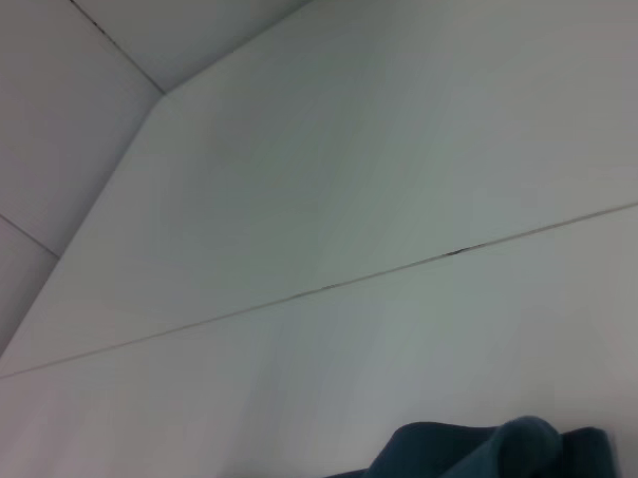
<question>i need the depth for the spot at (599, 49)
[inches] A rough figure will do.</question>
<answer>18 inches</answer>
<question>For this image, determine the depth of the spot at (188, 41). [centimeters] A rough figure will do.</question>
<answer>109 centimeters</answer>
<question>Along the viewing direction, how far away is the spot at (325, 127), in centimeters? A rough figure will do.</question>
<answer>67 centimeters</answer>
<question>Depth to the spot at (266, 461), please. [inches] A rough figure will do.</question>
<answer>16 inches</answer>
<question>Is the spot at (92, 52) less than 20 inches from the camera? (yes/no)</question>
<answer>no</answer>
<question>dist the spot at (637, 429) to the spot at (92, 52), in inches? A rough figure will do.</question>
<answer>42 inches</answer>
